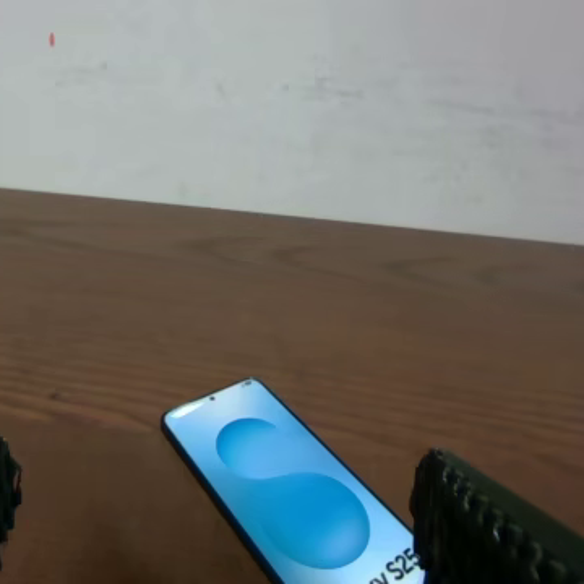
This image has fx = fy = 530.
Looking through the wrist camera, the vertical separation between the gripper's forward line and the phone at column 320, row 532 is 149 mm down.
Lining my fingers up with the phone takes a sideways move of 53 mm right.
